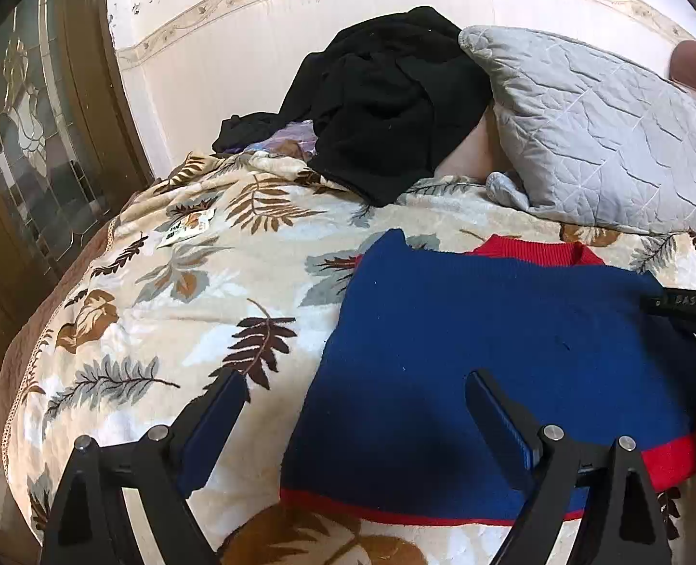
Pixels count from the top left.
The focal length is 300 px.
Prompt: Which object lies further away from the lens, the spot at pixel (423, 127) or the spot at pixel (268, 475)?
Response: spot at pixel (423, 127)

Prompt: The spot at pixel (305, 290): less than 130 millimeters from camera? True or false?
Response: False

Prompt: Which is nearest the camera out of the spot at pixel (530, 108) and the spot at pixel (483, 329)?
Response: spot at pixel (483, 329)

Prompt: So how far away from us is the spot at pixel (307, 526) in this picture, in mm? Leave out the unit.
Response: 137

Prompt: Estimate, in the real 3D scene, the distance from the spot at pixel (305, 290) to the spot at pixel (423, 127). (Unit: mm) Leave out the unit.
Response: 319

Prompt: How distant is the spot at pixel (530, 108) from the spot at pixel (307, 526), in mm? Leave out the unit.
Response: 511

Prompt: What's the depth of the spot at pixel (269, 213) in this frame, in mm? Leave out the unit.
Response: 423

Prompt: How far off is the spot at pixel (269, 213) from the spot at pixel (268, 475), in mm? Leave out the unit.
Response: 353

